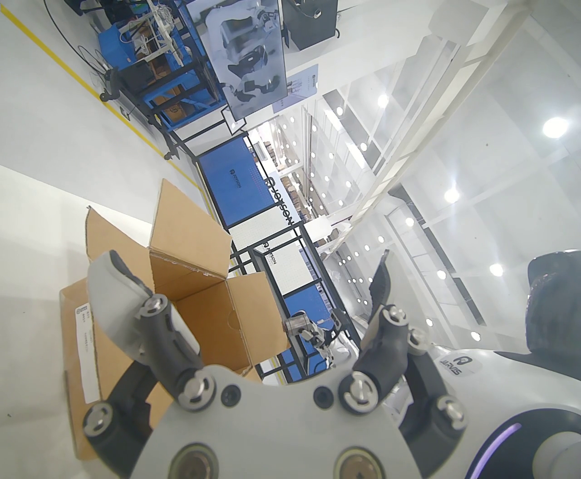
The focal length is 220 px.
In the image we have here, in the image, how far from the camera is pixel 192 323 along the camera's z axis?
1.852 ft

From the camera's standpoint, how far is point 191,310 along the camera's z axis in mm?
576

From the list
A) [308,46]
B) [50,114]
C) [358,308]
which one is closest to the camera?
[50,114]

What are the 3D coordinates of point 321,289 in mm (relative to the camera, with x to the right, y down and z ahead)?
(665, 702, 3332)

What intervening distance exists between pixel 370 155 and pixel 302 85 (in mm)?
2738

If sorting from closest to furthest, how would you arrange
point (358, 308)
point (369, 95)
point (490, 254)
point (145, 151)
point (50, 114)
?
1. point (50, 114)
2. point (145, 151)
3. point (490, 254)
4. point (369, 95)
5. point (358, 308)

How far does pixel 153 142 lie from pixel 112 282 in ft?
10.118

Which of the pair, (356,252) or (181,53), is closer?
(181,53)

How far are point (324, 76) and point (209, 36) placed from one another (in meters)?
2.384

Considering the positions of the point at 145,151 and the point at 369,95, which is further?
the point at 369,95

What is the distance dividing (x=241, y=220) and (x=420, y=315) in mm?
3630

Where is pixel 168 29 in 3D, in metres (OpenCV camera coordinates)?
(-1.143, -2.245, 2.101)

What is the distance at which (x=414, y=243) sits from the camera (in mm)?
5577

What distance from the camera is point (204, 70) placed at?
2.178 m

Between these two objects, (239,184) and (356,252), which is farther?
(356,252)

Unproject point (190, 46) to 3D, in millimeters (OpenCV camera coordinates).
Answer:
(-930, -2094, 2187)

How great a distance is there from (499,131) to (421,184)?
5.879 feet

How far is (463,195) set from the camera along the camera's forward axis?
4214 millimetres

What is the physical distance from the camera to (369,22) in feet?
10.098

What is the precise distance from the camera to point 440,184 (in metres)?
4.647

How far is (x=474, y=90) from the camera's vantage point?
3.703 meters

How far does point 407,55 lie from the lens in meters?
3.828

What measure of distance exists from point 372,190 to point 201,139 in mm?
4214
